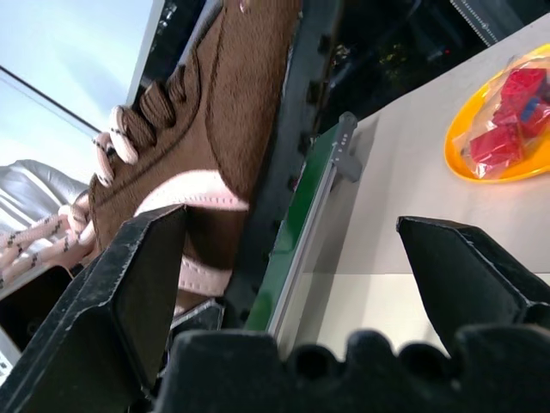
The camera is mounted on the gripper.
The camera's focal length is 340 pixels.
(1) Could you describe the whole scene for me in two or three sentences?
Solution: Black gripper jaws frame the bottom of a tilted view over a pale tabletop. On the left is a brown fuzzy shoe with pink patches and patterned laces, next to a green object with a grey edge. At the upper right, a clear plastic bag with red items inside rests on a yellow plate.
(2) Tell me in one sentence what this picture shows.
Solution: It shows a gripper's view of a brown shoe, a green object with a grey edge, and a yellow plate holding a clear bag of red items on a pale surface.
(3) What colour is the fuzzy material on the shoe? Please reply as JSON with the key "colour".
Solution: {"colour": "brown"}
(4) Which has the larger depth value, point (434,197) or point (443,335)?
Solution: Point (434,197).
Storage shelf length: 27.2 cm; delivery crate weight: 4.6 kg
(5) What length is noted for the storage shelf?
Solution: 27.2 cm
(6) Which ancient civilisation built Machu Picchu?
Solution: The Inca
